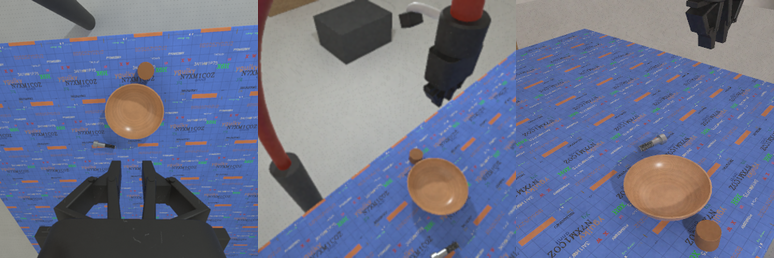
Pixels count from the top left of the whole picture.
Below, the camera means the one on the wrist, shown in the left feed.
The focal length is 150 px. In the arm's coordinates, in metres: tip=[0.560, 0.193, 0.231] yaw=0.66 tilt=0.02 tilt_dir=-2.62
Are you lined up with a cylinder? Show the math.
Cylinder: pixel (145, 70)
Where the gripper would land: (133, 92)
Error right in the image ~ 0.032 m
Error up in the image ~ 0.057 m
Image right, in the arm's axes = (cos(yaw), sin(yaw)) = (cos(0.66), sin(0.66)) = (0.790, 0.613)
Image up, in the arm's axes = (-sin(yaw), cos(yaw)) = (-0.613, 0.790)
Move = error right * image right + error up * image up = 0.032 * (0.790, 0.613) + 0.057 * (-0.613, 0.790) = (-0.010, 0.065) m
Goal = tip + move = (0.560, 0.193) + (-0.010, 0.065) = (0.550, 0.258) m
Length of the move = sqrt((-0.010)**2 + 0.065**2) = 0.066 m
Lined up (within 0.02 m)? 0.066 >= 0.02, so no
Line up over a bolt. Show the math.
Bolt: pixel (103, 144)
Where the gripper would land: (133, 92)
Error right in the image ~ -0.102 m
Error up in the image ~ -0.175 m
Image right, in the arm's axes = (cos(yaw), sin(yaw)) = (cos(0.66), sin(0.66)) = (0.790, 0.613)
Image up, in the arm's axes = (-sin(yaw), cos(yaw)) = (-0.613, 0.790)
Move = error right * image right + error up * image up = -0.102 * (0.790, 0.613) + (-0.175) * (-0.613, 0.790) = (0.027, -0.201) m
Goal = tip + move = (0.560, 0.193) + (0.027, -0.201) = (0.587, -0.008) m
Length of the move = sqrt(0.027**2 + (-0.201)**2) = 0.203 m
Lined up already (within 0.02 m)? 0.203 >= 0.02, so no
